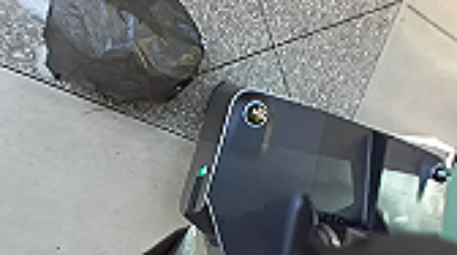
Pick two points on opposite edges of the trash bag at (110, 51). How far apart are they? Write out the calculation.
True span ~ 31.9 cm
Edge pixels: (50, 51), (202, 51)
Apparent span = 202 - 50 = 152 px
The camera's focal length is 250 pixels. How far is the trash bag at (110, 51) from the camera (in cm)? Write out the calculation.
Depth = focal length * true span / apparent span = 250 * 31.9 / 152 = 52.5 cm
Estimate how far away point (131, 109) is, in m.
0.718
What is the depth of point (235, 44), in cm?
79.0
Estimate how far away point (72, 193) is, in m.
0.699
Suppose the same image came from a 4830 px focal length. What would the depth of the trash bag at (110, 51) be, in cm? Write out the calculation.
Depth = focal length * true span / apparent span = 4830 * 31.9 / 152 = 1013.7 cm
